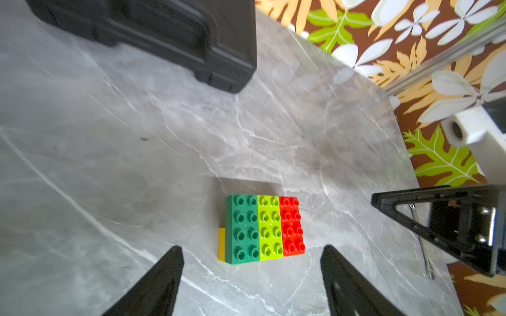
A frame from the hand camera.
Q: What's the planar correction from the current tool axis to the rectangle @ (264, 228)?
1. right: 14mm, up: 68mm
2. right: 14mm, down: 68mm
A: 2
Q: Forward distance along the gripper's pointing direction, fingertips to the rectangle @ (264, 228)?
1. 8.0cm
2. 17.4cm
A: 1
